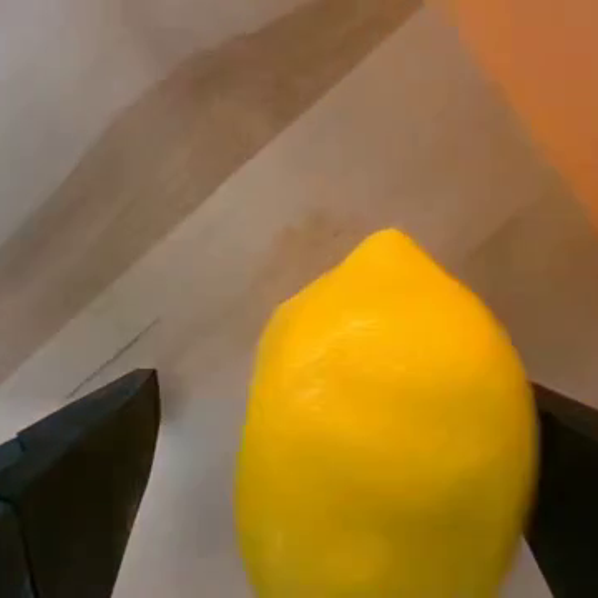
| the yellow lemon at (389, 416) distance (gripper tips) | 39 mm |
